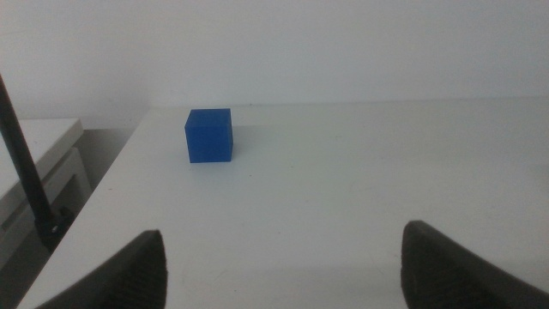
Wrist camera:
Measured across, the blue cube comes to 5.5 cm.
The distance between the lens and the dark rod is 44.4 cm.
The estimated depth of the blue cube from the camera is 47.2 cm.
